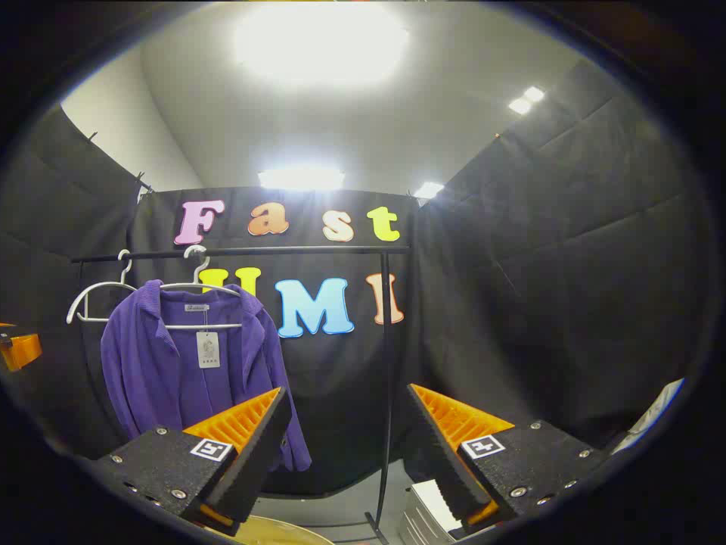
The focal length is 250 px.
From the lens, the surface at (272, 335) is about 0.52 m away.
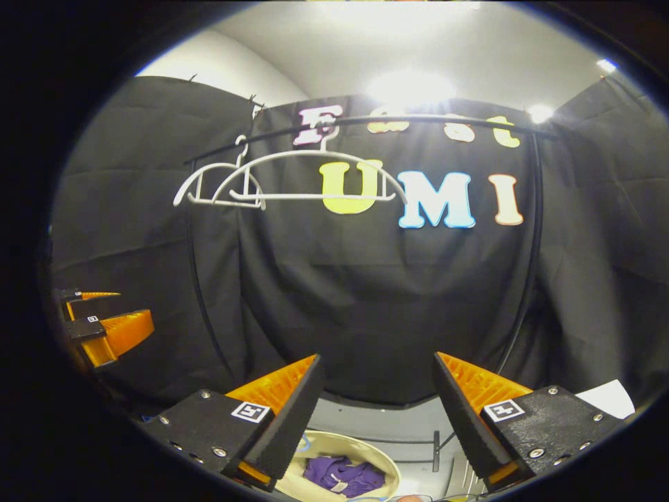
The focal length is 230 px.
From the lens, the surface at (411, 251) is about 0.94 m away.
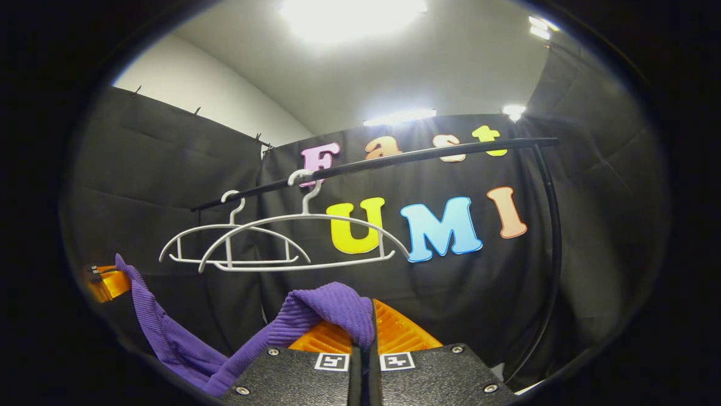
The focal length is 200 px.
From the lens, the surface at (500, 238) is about 0.74 m away.
